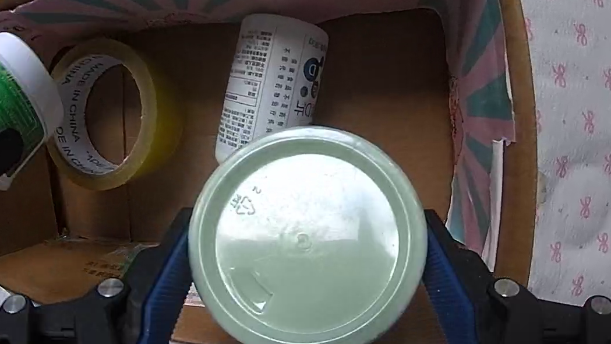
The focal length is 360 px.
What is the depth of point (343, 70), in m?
0.207
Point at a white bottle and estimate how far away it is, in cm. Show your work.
Position in the image: (274, 87)
Edges: (227, 84), (315, 102)
Size in pixels = √((315 − 227)² + (102 − 84)²) = 90 px
True size ≈ 4.5 cm
Distance = focal length × true size ÷ size in pixels = 360 × 4.5 ÷ 90 = 18.0 cm
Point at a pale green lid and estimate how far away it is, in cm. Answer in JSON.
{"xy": [307, 251], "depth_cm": 8.5}
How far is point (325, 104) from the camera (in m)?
0.209
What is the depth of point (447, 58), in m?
0.191
